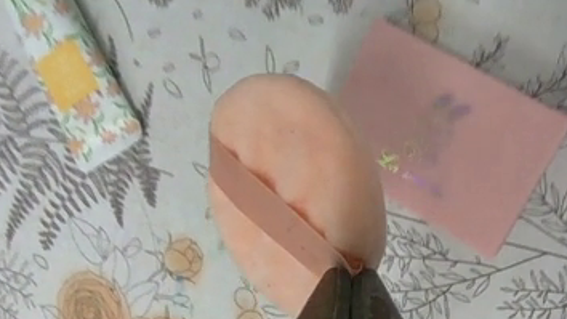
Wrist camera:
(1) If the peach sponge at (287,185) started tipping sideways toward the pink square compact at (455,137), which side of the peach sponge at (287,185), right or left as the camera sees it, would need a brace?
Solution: right
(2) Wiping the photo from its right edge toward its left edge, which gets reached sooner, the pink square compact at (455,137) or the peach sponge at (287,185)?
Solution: the pink square compact
